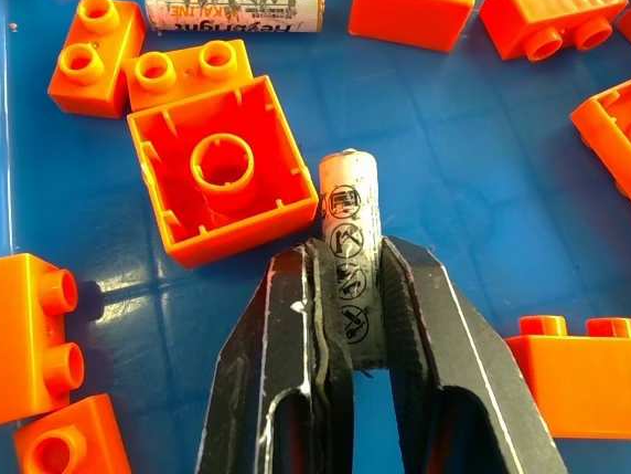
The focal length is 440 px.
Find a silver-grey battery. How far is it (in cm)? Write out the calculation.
Pixel: (199, 3)
Endpoints: (144, 2), (323, 5)
Size in the image = √((323 - 144)² + (5 - 2)²) = 179 px
True size ≈ 4.9 cm
Depth = focal length × true size / size in the image = 440 × 4.9 / 179 = 12.0 cm
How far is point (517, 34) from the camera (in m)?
0.119
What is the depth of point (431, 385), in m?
0.060
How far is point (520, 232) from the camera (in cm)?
11.2
